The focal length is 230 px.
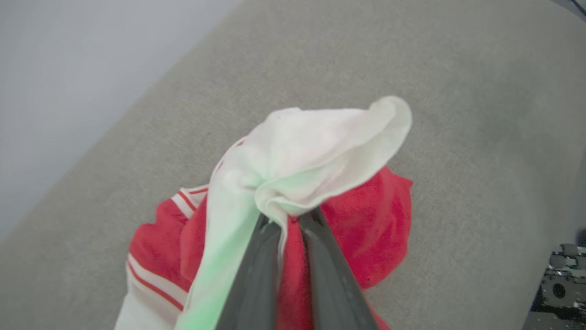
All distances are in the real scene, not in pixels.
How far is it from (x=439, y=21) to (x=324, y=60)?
213mm

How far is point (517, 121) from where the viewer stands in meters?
0.28

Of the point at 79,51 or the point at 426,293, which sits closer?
the point at 426,293

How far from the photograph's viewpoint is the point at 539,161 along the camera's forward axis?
26.3 cm

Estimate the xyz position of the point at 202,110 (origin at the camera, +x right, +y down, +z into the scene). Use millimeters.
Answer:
(-118, -63, 293)

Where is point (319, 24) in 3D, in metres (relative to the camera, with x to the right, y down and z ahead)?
(0.043, -0.212, 0.354)

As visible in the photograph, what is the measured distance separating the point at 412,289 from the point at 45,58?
0.52 meters

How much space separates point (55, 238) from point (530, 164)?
1.849ft

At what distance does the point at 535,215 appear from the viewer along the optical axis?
0.793ft

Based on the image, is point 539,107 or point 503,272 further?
point 539,107

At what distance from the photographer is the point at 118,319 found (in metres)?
0.20

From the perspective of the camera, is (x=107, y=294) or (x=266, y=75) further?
(x=266, y=75)

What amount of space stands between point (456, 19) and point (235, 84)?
1.223 feet

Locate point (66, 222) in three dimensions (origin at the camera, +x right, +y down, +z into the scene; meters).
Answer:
(-0.258, 0.073, 0.246)

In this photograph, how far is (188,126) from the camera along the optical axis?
0.933ft

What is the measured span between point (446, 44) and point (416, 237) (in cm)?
28.9

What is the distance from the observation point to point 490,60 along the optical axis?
0.31 metres

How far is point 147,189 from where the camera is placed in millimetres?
252

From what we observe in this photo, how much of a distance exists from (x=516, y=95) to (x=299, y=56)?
0.30 meters

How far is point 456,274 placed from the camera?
21.7 cm

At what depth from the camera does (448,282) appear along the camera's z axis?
0.21 metres
